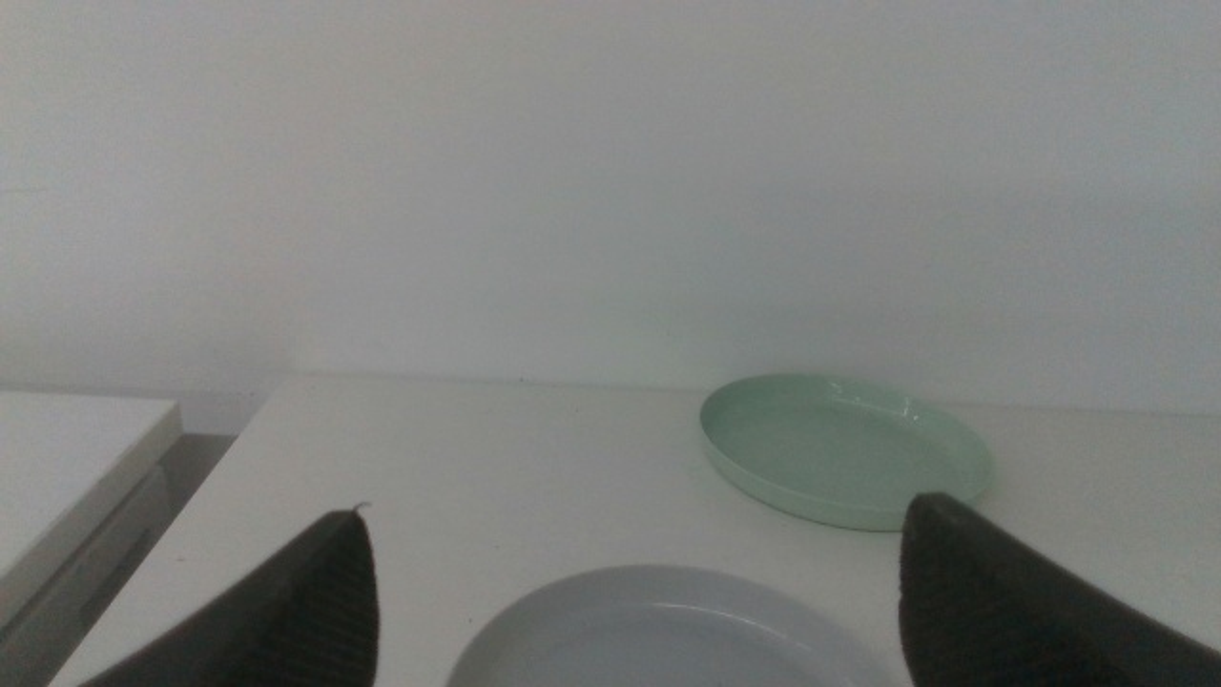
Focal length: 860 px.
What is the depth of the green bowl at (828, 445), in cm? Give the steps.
Physical size ≈ 18.1 cm
Edge pixels: (703, 424), (988, 481)
Size in pixels = √((988 − 703)² + (481 − 424)²) = 291 px
Depth = focal length × physical size ÷ size in pixels = 860 × 18.1 ÷ 291 = 53.5 cm
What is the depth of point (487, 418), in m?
0.595
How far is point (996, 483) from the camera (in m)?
0.548
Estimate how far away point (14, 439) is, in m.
0.535
